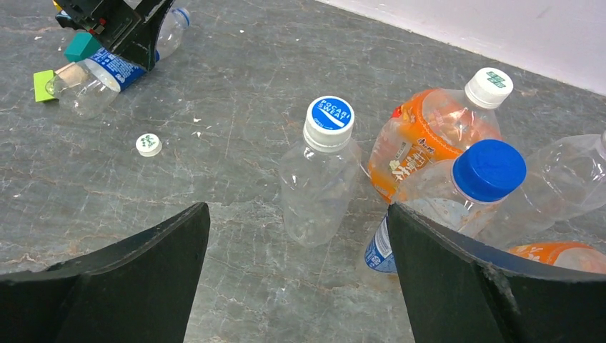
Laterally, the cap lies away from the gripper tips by 19 cm to the left.
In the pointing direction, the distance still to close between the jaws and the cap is 20 cm.
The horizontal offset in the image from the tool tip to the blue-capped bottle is 10 cm to the right.
